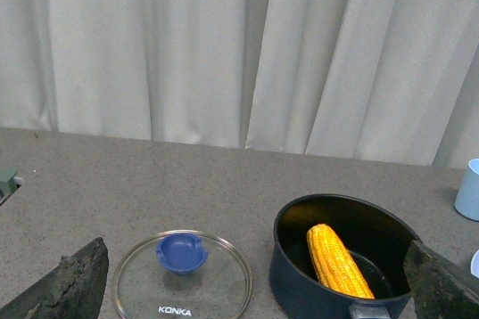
Current distance from fingertips to the pot seen at column 310, row 301?
28.8 centimetres
